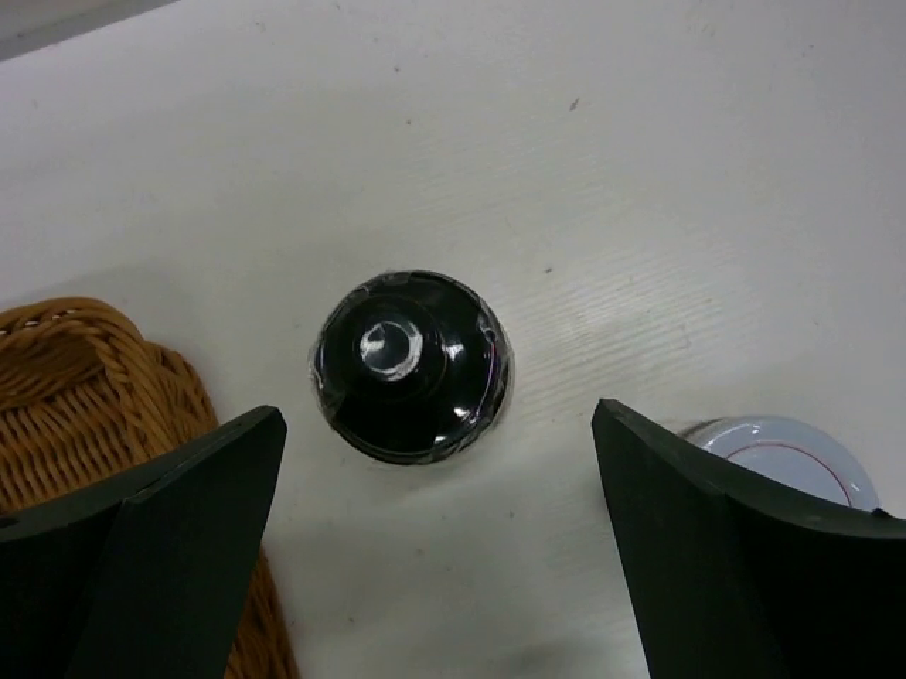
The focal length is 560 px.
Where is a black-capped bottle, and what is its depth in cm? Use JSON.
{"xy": [411, 365], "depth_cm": 13.7}
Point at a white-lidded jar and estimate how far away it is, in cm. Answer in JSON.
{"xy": [786, 453], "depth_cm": 16.1}
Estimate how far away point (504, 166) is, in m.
0.285
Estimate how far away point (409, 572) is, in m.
0.254
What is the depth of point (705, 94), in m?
0.285
